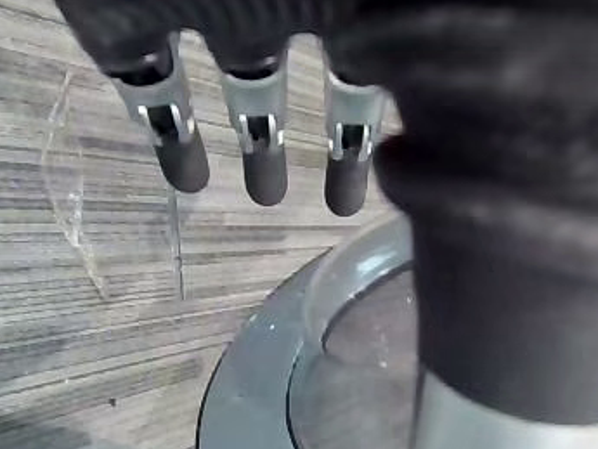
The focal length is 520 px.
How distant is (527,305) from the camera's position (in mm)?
63

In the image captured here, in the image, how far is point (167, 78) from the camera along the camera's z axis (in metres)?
0.141

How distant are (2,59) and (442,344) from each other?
60.6 centimetres

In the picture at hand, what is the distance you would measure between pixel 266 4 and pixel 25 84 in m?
0.584

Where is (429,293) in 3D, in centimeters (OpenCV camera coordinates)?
(1.9, 1.0, 7.5)

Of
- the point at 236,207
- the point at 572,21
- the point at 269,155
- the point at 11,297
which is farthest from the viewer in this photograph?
the point at 236,207

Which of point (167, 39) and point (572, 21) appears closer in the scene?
point (572, 21)

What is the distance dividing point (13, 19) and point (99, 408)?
42.5cm

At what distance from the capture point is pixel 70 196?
0.604m

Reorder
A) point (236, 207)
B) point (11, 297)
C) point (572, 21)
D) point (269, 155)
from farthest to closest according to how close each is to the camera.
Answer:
point (236, 207)
point (11, 297)
point (269, 155)
point (572, 21)

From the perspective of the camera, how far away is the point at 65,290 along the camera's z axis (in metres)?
0.592

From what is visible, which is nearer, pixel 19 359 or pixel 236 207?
pixel 19 359

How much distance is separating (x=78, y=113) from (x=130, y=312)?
23.5cm

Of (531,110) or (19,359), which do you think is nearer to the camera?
(531,110)

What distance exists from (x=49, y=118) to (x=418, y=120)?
1.984 ft

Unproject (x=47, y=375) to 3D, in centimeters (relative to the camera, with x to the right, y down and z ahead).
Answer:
(-28.1, 16.9, 57.1)

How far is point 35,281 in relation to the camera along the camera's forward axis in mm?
569

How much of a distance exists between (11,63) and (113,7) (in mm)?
556

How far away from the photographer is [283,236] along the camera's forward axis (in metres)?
0.878

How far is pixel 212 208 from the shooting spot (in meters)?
0.761

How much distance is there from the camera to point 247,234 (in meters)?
0.814

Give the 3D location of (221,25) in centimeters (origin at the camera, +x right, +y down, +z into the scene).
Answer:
(-1.2, -3.0, 8.6)

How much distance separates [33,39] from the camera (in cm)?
58.5
